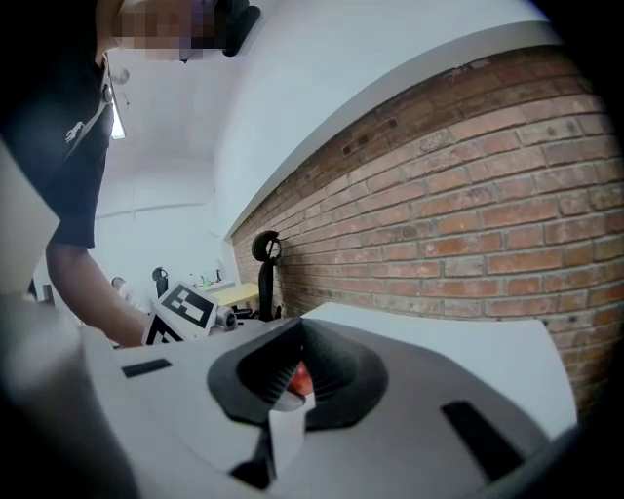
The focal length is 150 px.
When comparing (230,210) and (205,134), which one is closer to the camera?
(230,210)

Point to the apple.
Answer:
(300, 376)

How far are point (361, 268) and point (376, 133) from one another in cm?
47.6

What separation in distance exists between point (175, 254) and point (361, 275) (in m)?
2.30

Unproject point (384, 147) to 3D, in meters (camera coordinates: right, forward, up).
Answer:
(0.229, 0.384, 0.319)

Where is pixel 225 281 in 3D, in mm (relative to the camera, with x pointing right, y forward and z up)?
(-1203, 1870, -453)

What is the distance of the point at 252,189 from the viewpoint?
856 millimetres

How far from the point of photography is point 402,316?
0.42 m

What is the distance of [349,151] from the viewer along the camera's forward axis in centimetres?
47.8

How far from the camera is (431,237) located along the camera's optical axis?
1.113ft

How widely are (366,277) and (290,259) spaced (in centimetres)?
50.1

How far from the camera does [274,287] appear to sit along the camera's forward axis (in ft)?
3.71

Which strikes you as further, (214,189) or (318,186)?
(214,189)

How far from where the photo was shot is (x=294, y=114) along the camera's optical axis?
458mm

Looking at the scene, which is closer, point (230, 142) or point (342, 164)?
point (342, 164)

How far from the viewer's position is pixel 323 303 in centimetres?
72.2

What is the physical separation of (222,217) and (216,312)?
6.257 feet

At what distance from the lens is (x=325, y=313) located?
576mm
